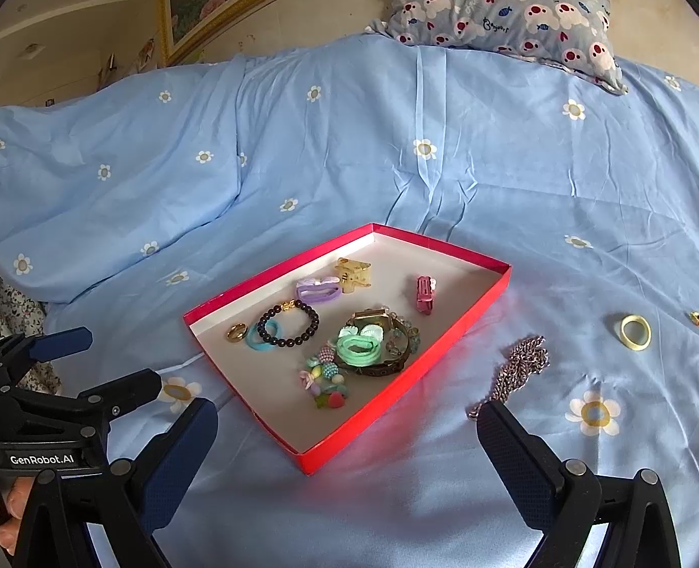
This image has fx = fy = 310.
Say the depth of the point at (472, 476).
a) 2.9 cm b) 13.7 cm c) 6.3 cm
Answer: b
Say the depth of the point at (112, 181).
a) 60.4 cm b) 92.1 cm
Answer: a
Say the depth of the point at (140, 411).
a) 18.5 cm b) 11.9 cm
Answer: a
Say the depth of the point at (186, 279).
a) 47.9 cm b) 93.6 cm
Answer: a
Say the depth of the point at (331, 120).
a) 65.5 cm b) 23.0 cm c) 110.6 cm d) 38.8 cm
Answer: a
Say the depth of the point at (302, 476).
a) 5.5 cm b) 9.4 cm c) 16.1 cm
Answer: c
